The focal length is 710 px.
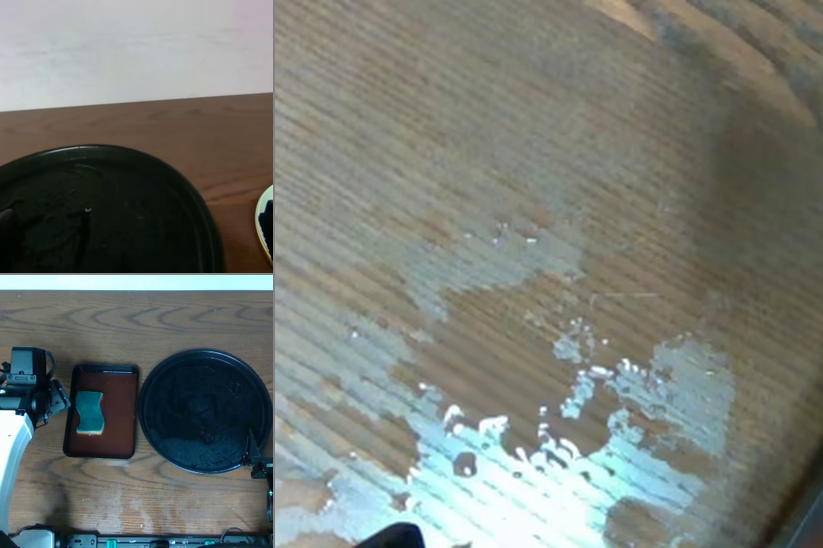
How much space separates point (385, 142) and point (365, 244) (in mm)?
35

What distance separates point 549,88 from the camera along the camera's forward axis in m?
0.24

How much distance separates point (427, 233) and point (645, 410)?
0.09 m

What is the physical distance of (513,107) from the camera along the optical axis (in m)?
0.25

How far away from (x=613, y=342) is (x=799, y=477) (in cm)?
7.8

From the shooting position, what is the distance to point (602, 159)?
24.0cm

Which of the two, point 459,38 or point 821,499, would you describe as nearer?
point 821,499

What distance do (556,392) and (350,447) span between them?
7.2 cm

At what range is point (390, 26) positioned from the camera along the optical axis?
25.6 centimetres

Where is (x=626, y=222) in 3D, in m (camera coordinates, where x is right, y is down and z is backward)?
(0.026, -0.017, -0.237)

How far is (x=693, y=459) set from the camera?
23.1 cm

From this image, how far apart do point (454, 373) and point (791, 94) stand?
14.6cm

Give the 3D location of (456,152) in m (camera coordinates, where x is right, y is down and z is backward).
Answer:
(-0.029, -0.040, -0.250)

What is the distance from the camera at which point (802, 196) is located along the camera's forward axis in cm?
22.5

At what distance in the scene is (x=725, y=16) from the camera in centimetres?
23.2

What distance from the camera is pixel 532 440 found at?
0.795 feet

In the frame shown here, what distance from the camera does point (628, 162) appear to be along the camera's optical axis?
238mm

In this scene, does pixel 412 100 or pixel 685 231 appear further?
pixel 412 100

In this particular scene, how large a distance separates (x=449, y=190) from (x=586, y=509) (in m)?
0.12

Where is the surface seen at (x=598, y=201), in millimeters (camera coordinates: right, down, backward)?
(17, -24, -240)
